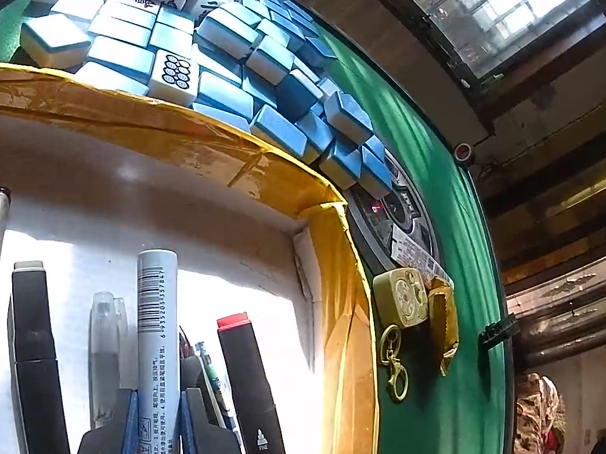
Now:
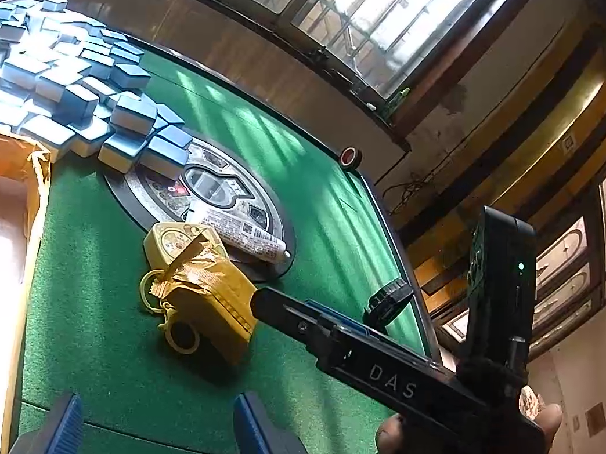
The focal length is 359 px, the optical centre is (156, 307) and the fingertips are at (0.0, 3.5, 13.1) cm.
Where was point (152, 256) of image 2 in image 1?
[385, 307]
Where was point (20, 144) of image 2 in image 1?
[315, 181]
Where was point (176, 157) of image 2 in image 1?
[383, 176]
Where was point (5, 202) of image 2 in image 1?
[266, 238]
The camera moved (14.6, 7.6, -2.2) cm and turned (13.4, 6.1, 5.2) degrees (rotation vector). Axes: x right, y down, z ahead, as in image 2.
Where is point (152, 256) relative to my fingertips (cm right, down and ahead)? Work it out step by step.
In image 1: (385, 307)
Lens distortion: too large to triangulate
Estimated depth ≈ 25.8 cm
Right of the camera = (x - centre x) * depth / focal length = (152 - 156) * 25.8 / 359 = -0.3 cm
Down from the camera = (y - centre y) * depth / focal length = (256 - 307) * 25.8 / 359 = -3.7 cm
Offset = (right, down, depth) - fingertips = (-0.3, -3.7, 25.8) - (0.0, 3.5, 13.1) = (-0.3, -7.2, 12.7) cm
Between the fingers? no
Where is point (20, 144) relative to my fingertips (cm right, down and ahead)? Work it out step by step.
In image 1: (315, 181)
Lens distortion: too large to triangulate
Estimated depth ≈ 20.3 cm
Right of the camera ≈ -8.8 cm
Down from the camera ≈ -10.6 cm
Offset = (right, down, depth) - fingertips = (-8.8, -10.6, 20.3) - (0.0, 3.5, 13.1) = (-8.8, -14.1, 7.2) cm
Between the fingers? no
